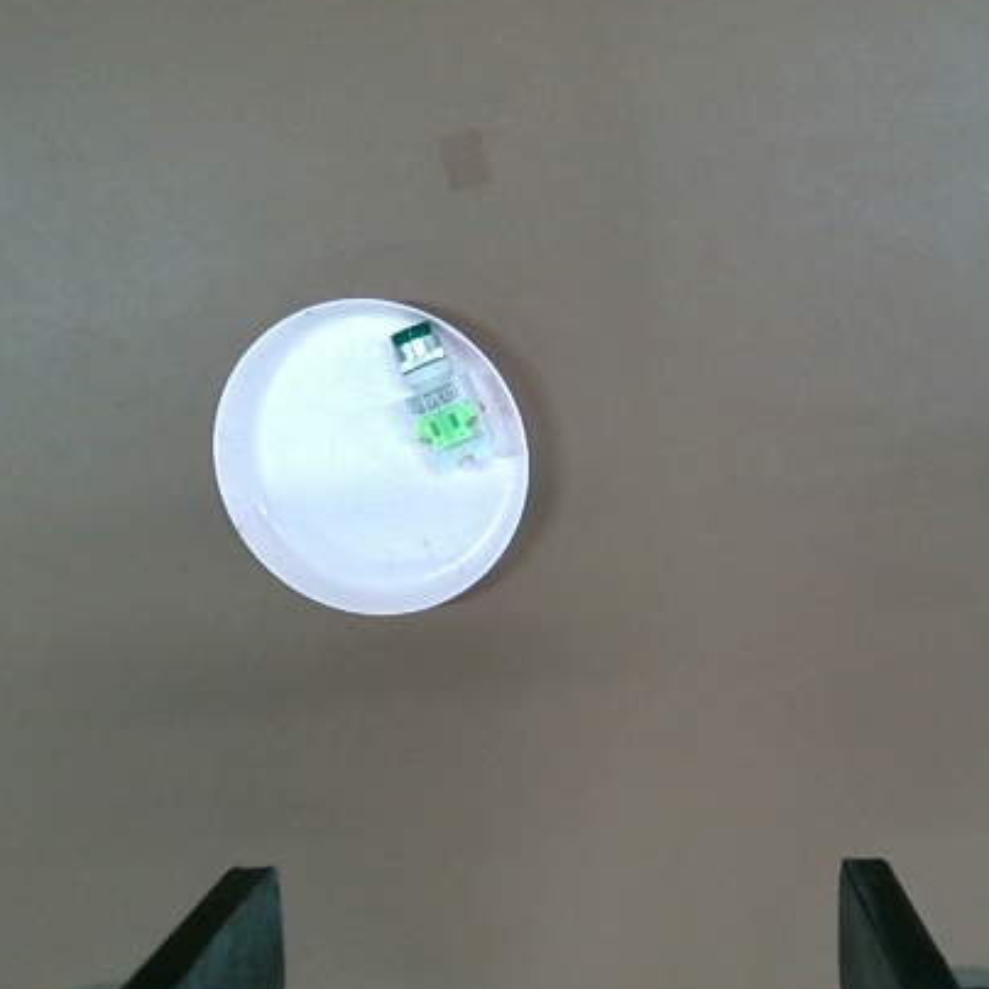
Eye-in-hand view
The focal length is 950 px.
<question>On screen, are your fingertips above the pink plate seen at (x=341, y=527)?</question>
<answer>No</answer>
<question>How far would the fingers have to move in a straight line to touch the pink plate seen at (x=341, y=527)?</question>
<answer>Approximately 446 mm</answer>
